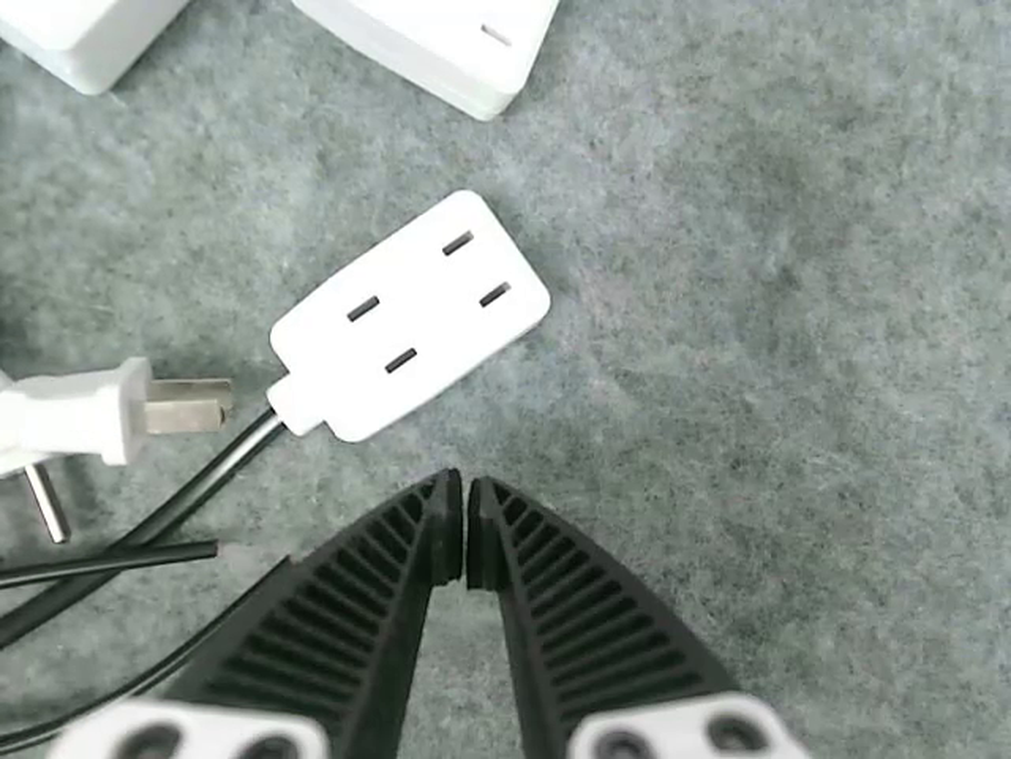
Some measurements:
Q1. Is the width of the white socket at (408, 317) above 60 millimeters? (Y/N)
A1. N

Q2. Check the length of the white socket at (408, 317). Reply in plain English.
A2. Roughly 57 millimeters.

Q3. From the camera, how far is the loose white two-prong plug at (87, 418)? Reply in plain English.
A3. It's 128 millimeters away.

